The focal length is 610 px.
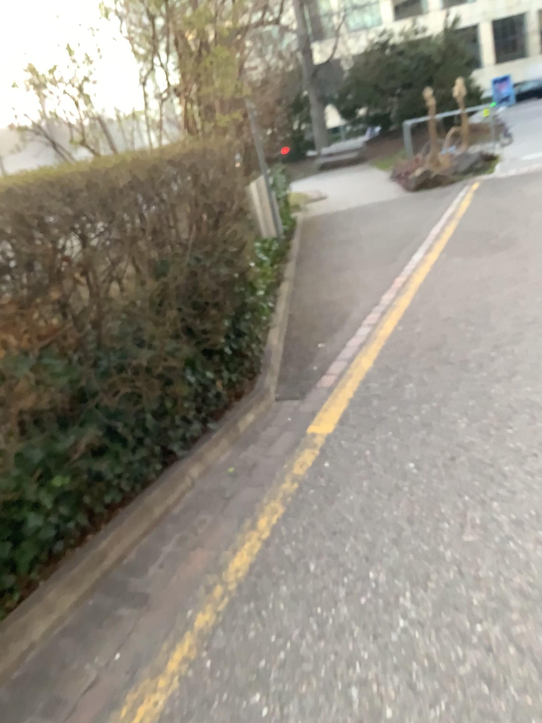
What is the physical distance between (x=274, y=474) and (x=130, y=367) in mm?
821

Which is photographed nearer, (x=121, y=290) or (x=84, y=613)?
(x=84, y=613)

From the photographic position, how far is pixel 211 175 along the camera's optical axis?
313 cm

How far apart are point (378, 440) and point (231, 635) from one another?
125 centimetres

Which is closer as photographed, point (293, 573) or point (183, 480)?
point (293, 573)

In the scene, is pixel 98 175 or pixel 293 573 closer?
pixel 293 573

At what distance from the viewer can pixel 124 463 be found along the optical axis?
8.48ft

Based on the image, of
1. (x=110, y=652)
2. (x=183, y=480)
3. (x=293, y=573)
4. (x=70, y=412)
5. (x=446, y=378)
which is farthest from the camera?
(x=446, y=378)

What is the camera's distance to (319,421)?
10.6 ft

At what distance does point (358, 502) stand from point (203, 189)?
1.70m

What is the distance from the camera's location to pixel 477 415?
2875 mm

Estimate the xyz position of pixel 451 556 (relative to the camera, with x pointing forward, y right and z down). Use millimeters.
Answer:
(2018, 603, 671)

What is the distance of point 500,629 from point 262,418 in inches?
73.3

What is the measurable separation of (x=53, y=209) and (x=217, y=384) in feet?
4.50

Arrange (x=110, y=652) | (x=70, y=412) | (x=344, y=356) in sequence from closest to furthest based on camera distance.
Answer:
1. (x=110, y=652)
2. (x=70, y=412)
3. (x=344, y=356)

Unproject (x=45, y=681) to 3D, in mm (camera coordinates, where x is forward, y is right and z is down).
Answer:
(1920, -707, 1030)

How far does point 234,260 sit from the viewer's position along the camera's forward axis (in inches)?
135

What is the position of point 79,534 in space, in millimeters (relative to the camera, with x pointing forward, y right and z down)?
(2379, -744, 703)

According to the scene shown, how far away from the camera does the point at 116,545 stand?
2.39 metres

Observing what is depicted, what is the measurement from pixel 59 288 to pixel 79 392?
404 millimetres

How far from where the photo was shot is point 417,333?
13.6 ft

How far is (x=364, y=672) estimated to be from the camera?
1.67m

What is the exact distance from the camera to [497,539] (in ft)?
6.68
